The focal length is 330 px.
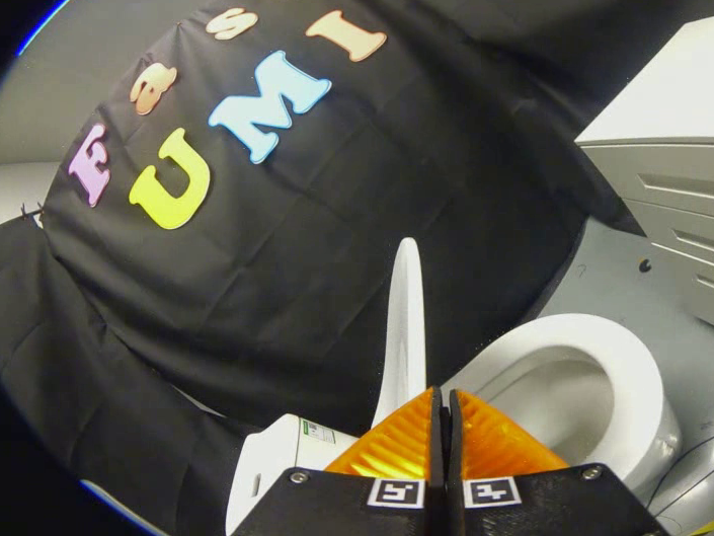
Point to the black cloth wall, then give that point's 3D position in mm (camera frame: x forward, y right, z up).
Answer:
(312,280), at (1046, -143, -44)

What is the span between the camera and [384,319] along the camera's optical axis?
3.502 ft

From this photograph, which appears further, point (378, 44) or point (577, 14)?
point (378, 44)

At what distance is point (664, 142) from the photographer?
0.199 m

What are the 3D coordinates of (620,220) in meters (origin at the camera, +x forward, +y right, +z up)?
(0.898, 0.923, 0.191)

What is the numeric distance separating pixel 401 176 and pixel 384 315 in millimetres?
515

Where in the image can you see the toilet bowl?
[585,390]

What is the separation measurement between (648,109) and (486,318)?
0.959 m

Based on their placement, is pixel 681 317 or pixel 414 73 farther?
pixel 414 73

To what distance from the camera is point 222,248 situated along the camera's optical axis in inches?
40.56

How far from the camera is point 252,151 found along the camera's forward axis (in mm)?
1001

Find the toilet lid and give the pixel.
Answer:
(407, 329)

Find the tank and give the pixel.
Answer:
(281,461)

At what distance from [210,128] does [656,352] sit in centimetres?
153.0

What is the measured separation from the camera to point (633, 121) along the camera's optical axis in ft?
0.842

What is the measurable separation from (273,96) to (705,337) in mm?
1476

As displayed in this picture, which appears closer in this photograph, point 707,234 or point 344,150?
point 707,234

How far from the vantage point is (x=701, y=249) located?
0.886ft

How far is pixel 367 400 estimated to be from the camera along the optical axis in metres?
1.100

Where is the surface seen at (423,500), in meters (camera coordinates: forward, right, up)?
(0.064, 0.011, -0.068)

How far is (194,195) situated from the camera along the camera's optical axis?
1.012 metres
